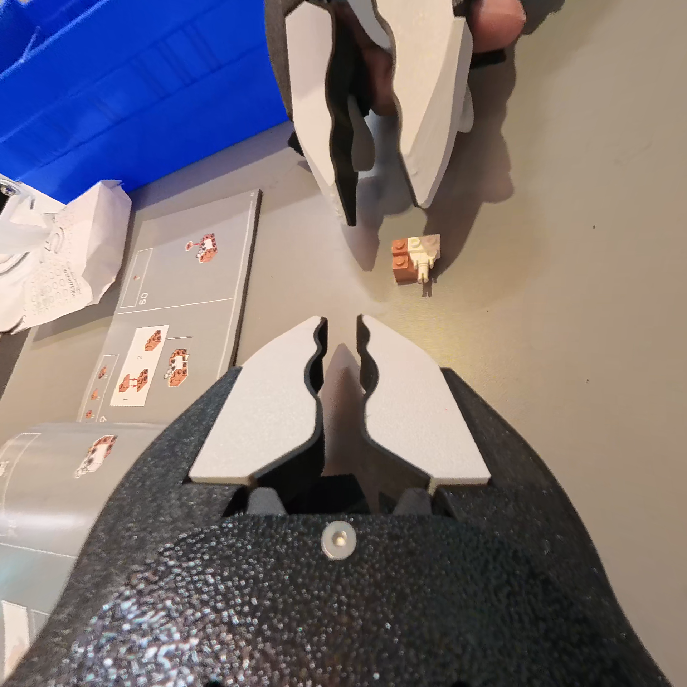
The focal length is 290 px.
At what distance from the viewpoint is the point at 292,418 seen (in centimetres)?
7.6

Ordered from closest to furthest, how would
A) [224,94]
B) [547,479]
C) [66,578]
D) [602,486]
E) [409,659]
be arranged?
[409,659] → [547,479] → [602,486] → [66,578] → [224,94]

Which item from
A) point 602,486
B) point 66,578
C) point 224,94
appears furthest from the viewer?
point 224,94

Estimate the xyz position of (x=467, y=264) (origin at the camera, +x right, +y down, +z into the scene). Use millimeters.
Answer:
(66, -42, 153)

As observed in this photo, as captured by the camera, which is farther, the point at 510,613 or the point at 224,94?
the point at 224,94

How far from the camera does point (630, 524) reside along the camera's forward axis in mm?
103

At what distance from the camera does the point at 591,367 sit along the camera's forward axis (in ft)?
0.40

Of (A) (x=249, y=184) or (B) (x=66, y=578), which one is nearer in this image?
(B) (x=66, y=578)

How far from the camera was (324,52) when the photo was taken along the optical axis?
124 millimetres

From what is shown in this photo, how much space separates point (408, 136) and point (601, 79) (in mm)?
143

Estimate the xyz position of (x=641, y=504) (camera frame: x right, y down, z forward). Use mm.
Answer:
(107, 58, 103)

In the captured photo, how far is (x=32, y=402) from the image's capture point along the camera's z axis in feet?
0.79

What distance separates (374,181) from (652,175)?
0.14 metres

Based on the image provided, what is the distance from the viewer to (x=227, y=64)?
0.20m

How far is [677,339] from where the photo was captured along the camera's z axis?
114mm

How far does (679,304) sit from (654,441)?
57 mm

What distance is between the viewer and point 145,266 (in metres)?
0.24

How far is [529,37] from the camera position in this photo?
0.608 feet

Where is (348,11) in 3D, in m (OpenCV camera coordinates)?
(0.002, -0.153, 0.133)

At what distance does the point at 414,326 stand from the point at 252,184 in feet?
0.60

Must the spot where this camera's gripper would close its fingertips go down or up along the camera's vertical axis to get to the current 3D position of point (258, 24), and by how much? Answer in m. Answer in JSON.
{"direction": "up", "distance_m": 0.192}

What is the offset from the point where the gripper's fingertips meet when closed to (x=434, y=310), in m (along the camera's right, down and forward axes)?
(0.049, -0.007, 0.008)

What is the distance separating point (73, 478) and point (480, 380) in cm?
20.3

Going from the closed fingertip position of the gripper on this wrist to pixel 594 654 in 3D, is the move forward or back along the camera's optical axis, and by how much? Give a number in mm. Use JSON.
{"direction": "back", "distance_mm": 105}

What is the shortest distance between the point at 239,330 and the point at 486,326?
0.15 m

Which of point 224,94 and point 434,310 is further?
point 224,94

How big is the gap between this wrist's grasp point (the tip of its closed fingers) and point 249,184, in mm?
168
